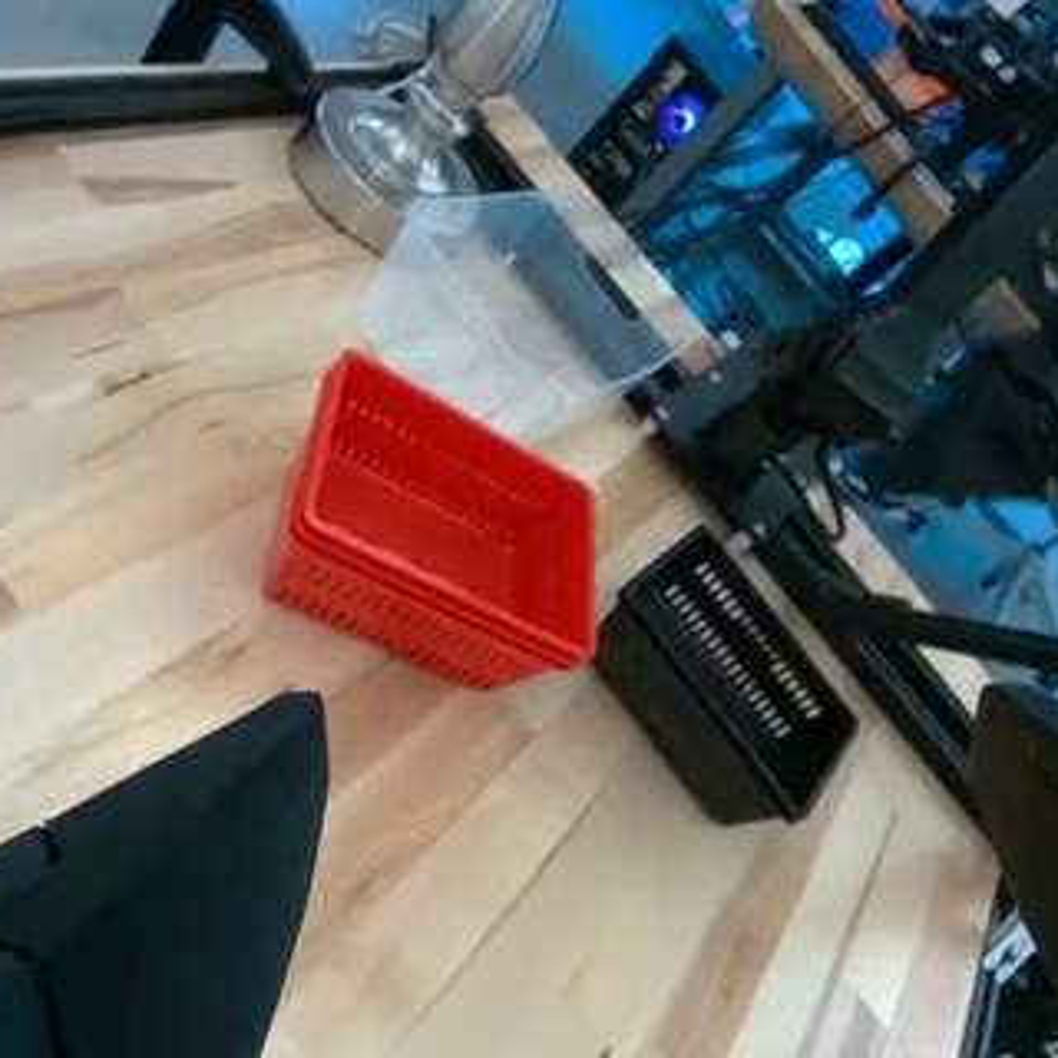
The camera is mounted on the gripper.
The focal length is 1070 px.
- Is the black basket at pixel (765, 755)'s width bigger than 40 centimetres? True or false?
= false
- What distance separates the black basket at pixel (765, 755) from the camera? I need it in cm. Digits only.
= 62
- How far does the black basket at pixel (765, 755) sit from the red basket at pixel (434, 540)? I need it in cm. Digits only.
= 23
- Give me the range from the camera to the red basket at pixel (434, 540). I need it in cm. Digits only.
= 57
